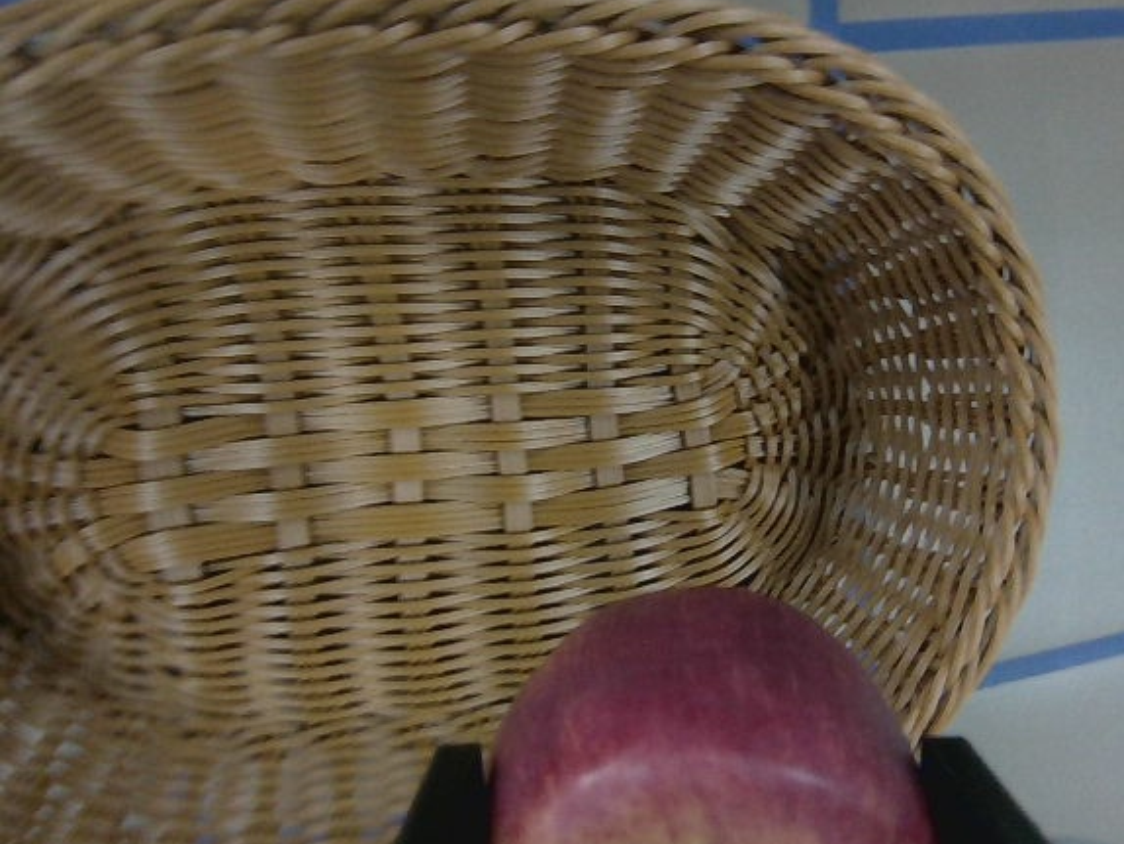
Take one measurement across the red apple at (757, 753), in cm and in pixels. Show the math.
Actual span ≈ 6.6 cm
Edge pixels: (494, 753), (909, 753)
Apparent span = 909 - 494 = 415 px
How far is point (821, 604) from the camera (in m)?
0.321
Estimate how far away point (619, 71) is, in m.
0.229
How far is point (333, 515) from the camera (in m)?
0.280
